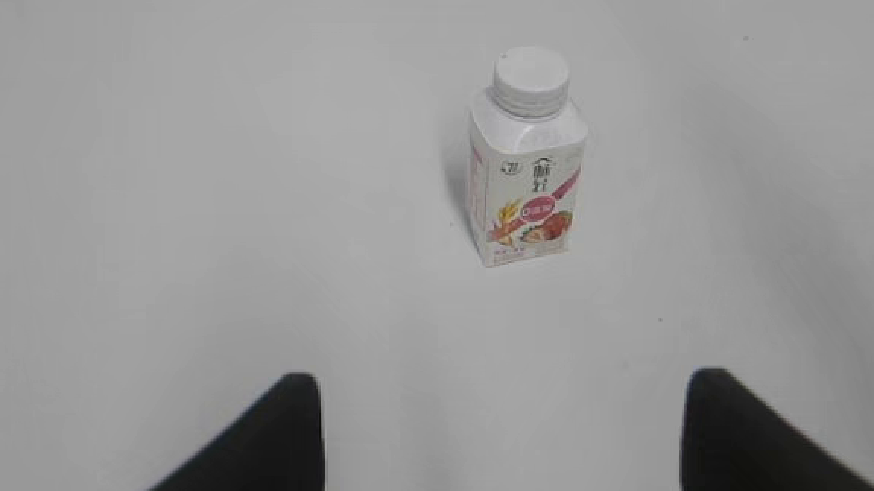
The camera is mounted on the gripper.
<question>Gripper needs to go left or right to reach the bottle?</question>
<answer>Confirmed: right.</answer>
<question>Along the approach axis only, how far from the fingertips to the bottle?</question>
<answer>That'd be 24.3 cm.</answer>
